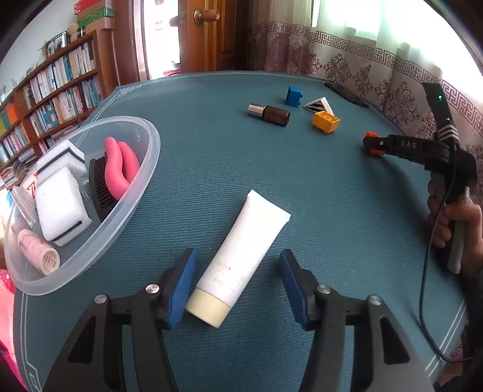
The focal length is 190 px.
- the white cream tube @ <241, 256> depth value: 10.9 cm
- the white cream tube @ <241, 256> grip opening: 2.6 cm
